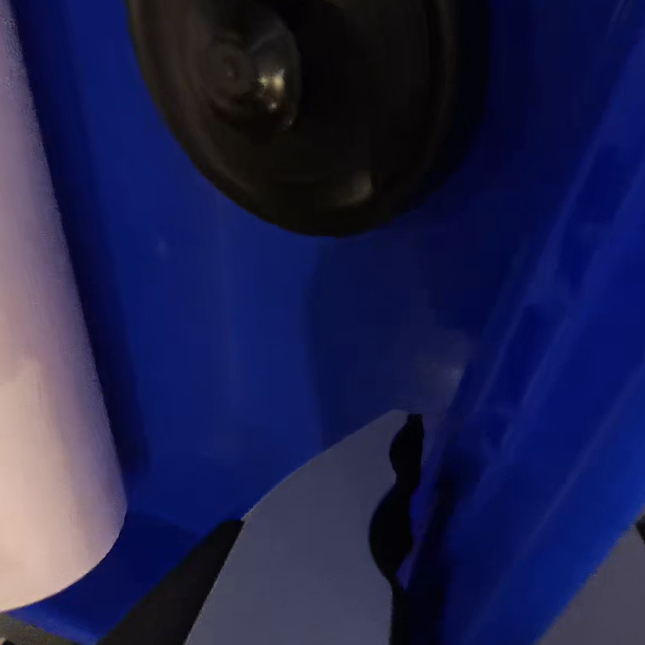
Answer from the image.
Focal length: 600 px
Estimate the distance that separates the surface at (442, 590) and the surface at (206, 72). (in mm) Just the number.
92
What's the camera depth reading for the surface at (439, 67) (mm)? Just the number.
110
From this vantage point, how far off is the surface at (18, 53) (mm)? Just the number.
170
camera to the surface at (289, 55) distance pls
(in mm) Just the number.
112
From where this photo was taken, how far away is the surface at (585, 509) (mm)? Just the number.
48
Estimate how far from the lens the surface at (442, 590) is. (in mm) Just the number.
79
The surface at (206, 72) or the surface at (197, 287), farther from camera?
surface at (197, 287)
